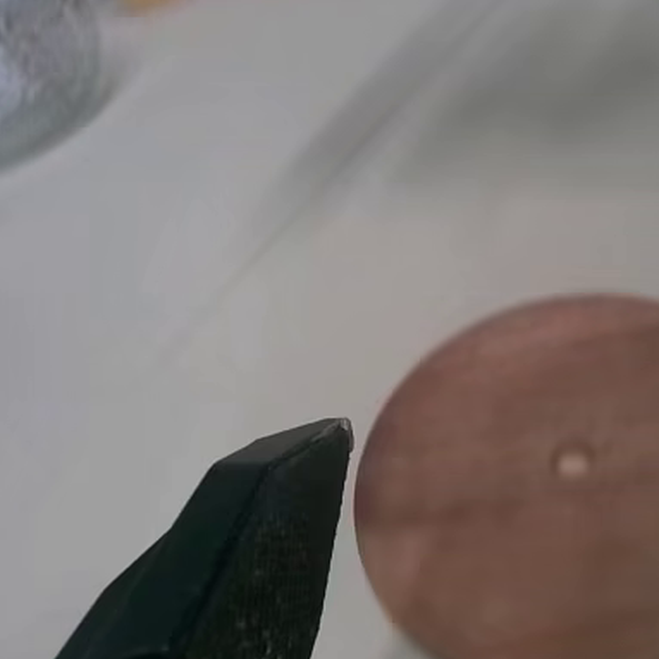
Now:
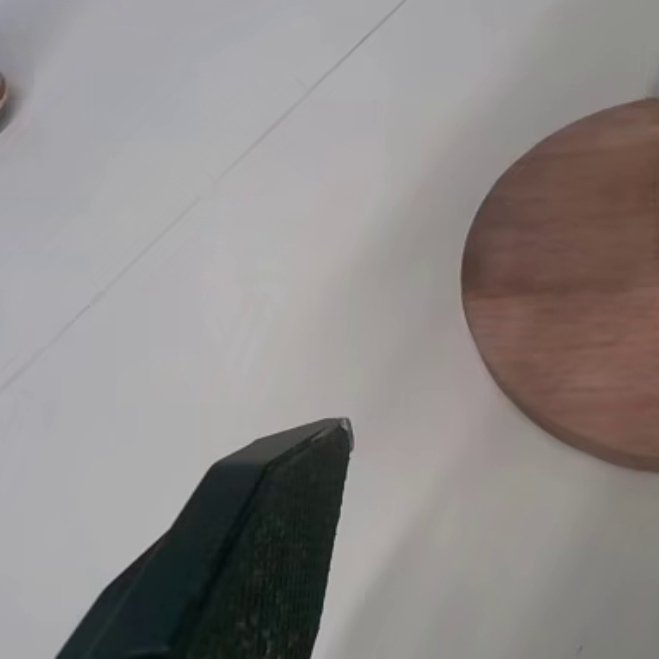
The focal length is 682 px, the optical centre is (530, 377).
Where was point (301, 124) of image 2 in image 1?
[193, 345]
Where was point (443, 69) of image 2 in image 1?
[332, 278]
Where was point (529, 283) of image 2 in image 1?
[425, 500]
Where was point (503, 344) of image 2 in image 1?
[402, 573]
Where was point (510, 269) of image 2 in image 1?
[405, 486]
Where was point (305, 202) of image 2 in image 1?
[196, 428]
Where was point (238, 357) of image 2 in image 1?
hidden
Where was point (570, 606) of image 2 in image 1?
out of view
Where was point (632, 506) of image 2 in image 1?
out of view
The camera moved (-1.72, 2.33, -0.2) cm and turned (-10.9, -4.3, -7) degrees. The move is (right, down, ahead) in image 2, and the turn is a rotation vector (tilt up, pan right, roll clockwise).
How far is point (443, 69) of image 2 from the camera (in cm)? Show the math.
In image 1: (332, 278)
Lens distortion: small
Without the rotation = (332, 278) rotated by (10.9, 4.3, 7) degrees = (400, 122)
Shift in y = 122 − 69 = 53 px
Pixels from centre = 122 − 377 = -255 px
Depth = (focal length × move down − pixels from centre × move ahead) / shift = (682 × 2.33 − (-255) × (-0.2)) / 53 = (1589.06 − 51) / 53 = 1538.06 / 53 = 29.0 cm
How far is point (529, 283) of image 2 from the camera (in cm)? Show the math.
In image 1: (425, 500)
Lens distortion: small
Without the rotation = (425, 500) rotated by (10.9, 4.3, 7) degrees = (472, 358)
Shift in y = 358 − 283 = 75 px
Pixels from centre = 358 − 377 = -19 px
Depth = (focal length × move down − pixels from centre × move ahead) / shift = (682 × 2.33 − (-19) × (-0.2)) / 75 = (1589.06 − 3.8) / 75 = 1585.26 / 75 = 21.1 cm
